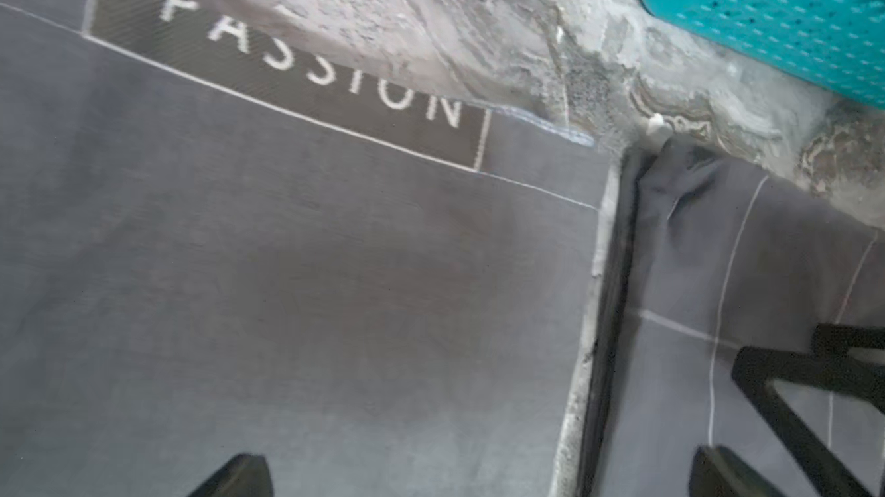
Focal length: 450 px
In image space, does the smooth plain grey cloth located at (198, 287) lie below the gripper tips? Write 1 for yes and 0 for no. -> 0.
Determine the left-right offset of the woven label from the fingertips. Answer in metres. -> 0.058 m left.
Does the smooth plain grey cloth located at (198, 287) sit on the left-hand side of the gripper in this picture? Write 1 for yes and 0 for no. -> 1
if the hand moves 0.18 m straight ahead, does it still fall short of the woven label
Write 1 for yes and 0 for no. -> 0
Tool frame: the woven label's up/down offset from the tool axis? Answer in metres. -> 0.062 m up.
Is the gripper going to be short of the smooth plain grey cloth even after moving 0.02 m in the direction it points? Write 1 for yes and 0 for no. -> 1
